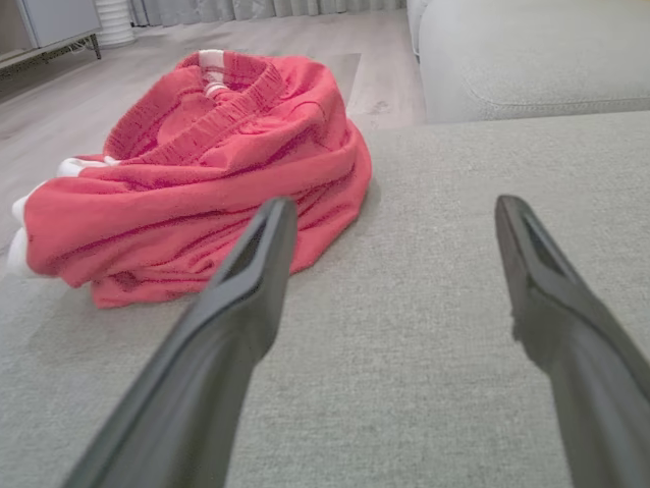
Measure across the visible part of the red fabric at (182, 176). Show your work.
Actual size ≈ 19.0 cm
Edges: (23, 211), (362, 137)
Size in the image = √((362 - 23)² + (211 - 137)²) = 347 px
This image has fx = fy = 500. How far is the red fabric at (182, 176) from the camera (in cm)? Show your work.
Depth = focal length · actual size / size in the image = 500 · 19.0 / 347 = 27.4 cm
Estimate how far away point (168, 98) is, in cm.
30.4
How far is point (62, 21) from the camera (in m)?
2.43
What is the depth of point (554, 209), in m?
0.31
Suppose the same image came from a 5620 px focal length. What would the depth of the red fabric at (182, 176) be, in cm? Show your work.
Depth = focal length · actual size / size in the image = 5620 · 19.0 / 347 = 307.7 cm
